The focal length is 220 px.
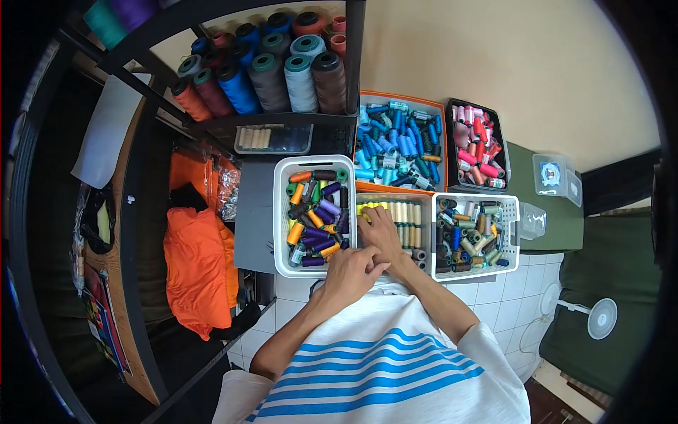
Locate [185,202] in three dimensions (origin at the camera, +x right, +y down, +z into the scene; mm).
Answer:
(-592, -46, 697)

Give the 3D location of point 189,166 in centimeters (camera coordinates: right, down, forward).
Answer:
(-51.2, -16.6, 61.2)

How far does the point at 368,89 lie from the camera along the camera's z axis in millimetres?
475

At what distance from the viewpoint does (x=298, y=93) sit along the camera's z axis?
260mm

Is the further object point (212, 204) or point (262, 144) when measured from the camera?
point (212, 204)

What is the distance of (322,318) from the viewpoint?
341mm

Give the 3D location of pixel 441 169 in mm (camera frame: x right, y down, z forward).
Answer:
(272, -116, 514)

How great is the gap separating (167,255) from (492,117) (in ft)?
3.963

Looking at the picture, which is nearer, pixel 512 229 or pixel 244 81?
pixel 244 81

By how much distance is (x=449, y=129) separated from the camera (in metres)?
0.468

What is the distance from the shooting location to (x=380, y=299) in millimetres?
380

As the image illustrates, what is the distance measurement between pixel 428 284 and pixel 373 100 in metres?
0.487

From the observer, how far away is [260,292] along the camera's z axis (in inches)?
50.37

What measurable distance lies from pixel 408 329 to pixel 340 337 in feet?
0.389

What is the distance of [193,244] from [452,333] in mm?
806

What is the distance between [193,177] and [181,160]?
3.58 inches

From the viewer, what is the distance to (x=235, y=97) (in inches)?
10.30

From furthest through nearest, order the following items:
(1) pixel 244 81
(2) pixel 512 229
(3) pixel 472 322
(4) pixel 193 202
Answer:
(4) pixel 193 202 > (2) pixel 512 229 > (3) pixel 472 322 > (1) pixel 244 81

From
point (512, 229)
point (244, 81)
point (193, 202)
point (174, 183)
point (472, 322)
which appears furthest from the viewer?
point (193, 202)

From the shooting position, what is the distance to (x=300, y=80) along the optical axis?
23.1 cm

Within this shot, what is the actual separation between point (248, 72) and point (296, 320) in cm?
40.4

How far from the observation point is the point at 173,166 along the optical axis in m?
0.627
